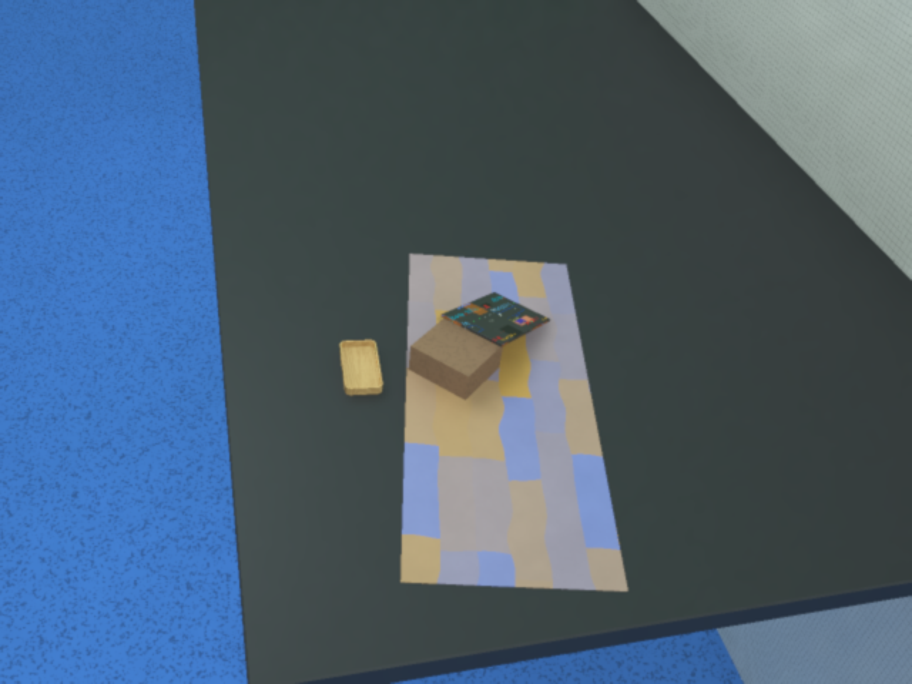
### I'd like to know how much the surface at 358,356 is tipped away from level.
~0°

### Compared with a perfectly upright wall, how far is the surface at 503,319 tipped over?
~73°

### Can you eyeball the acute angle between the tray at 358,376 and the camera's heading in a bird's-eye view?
~15°

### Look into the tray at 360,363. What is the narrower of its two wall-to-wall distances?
~1.5 inches

